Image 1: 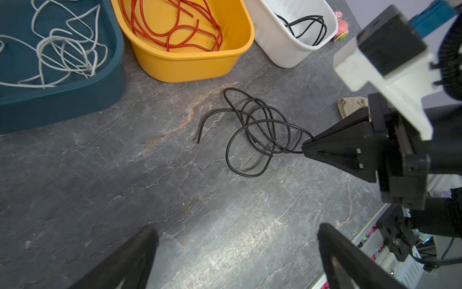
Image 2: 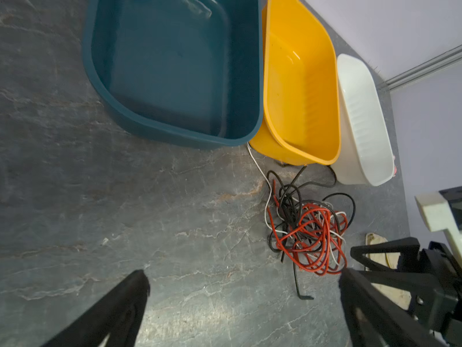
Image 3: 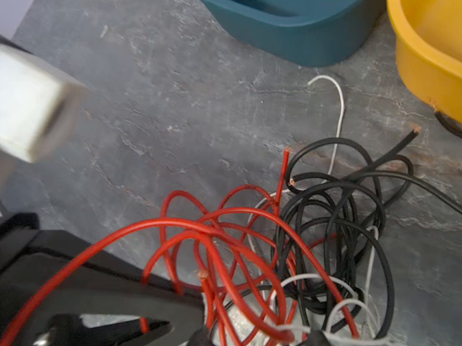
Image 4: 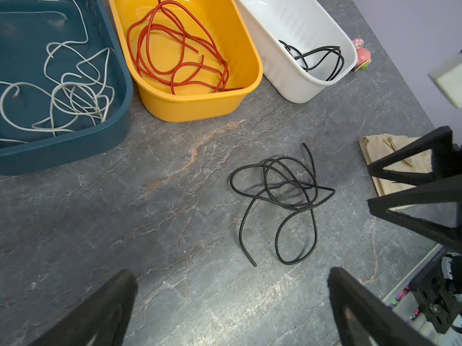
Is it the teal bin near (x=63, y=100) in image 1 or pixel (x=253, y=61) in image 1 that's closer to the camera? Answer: the teal bin near (x=63, y=100) in image 1
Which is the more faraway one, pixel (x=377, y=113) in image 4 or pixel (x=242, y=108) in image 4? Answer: pixel (x=377, y=113) in image 4
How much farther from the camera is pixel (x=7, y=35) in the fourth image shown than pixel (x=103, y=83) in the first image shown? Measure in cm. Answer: 7.5 cm
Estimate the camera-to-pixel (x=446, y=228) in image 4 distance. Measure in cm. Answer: ~17.1 cm
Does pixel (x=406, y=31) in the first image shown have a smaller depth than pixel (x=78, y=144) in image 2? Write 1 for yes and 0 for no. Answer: 1
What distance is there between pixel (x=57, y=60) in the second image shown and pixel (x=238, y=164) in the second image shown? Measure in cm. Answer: ~20.9 cm
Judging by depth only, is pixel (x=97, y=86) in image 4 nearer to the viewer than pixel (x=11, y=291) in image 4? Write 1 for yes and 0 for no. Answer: 0
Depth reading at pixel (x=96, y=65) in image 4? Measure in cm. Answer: ~24.6 cm
